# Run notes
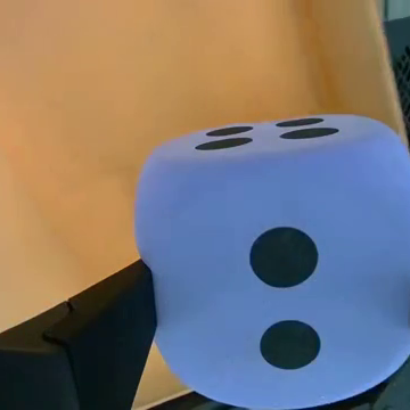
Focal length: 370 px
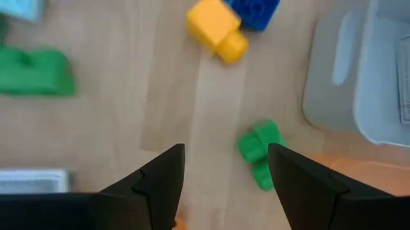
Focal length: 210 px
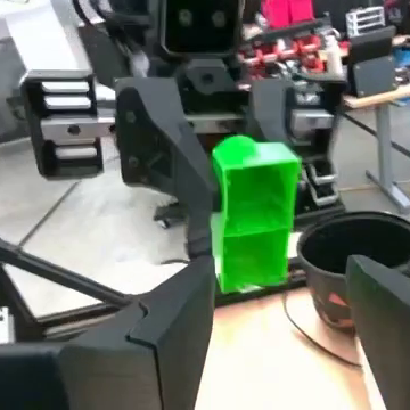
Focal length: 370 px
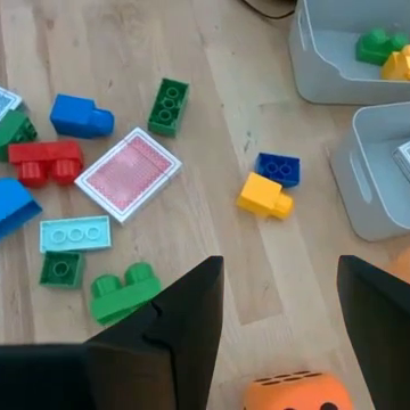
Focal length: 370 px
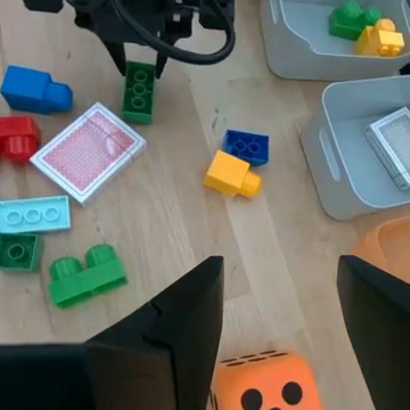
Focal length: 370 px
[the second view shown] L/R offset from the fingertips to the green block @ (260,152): 4 cm to the right
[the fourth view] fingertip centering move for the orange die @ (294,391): 3 cm to the right; 18 cm down
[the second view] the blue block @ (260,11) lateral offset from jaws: 4 cm to the right
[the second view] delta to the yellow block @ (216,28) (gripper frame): 0 cm to the left; 6 cm up; 9 cm forward
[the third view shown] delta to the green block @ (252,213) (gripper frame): 1 cm to the left; 0 cm up; 5 cm forward
